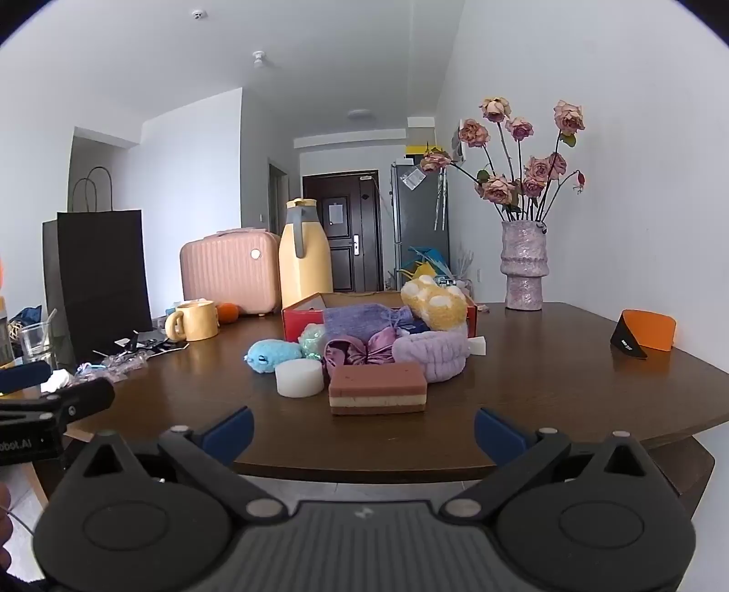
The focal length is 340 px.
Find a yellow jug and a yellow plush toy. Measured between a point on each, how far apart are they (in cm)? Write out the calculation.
Yellow jug: at (305, 262), depth ~ 83.6 cm
Yellow plush toy: at (435, 298), depth ~ 44.7 cm
Offset across the image ~ 27.4 cm
Depth offset = 83.6 - 44.7 = 38.9 cm
Total distance = sqrt(offset across the image**2 + depth offset**2) = sqrt(27.4**2 + 38.9**2) = 47.6 cm
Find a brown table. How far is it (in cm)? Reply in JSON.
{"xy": [592, 346], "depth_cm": 50.3}
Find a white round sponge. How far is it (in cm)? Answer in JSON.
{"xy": [300, 379], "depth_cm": 39.1}
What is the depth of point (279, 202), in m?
4.313
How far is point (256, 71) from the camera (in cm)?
236.3
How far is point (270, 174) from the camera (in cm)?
385.6
